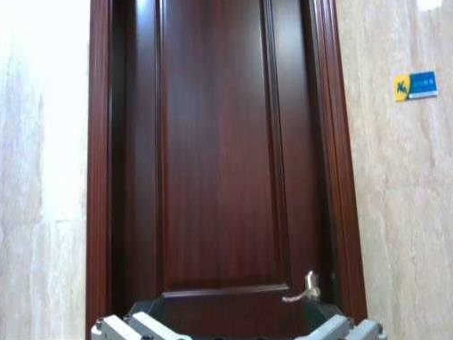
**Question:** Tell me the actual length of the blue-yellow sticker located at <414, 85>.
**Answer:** Around 0.128 m.

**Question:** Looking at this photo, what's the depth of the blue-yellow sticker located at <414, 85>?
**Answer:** Around 0.886 m.

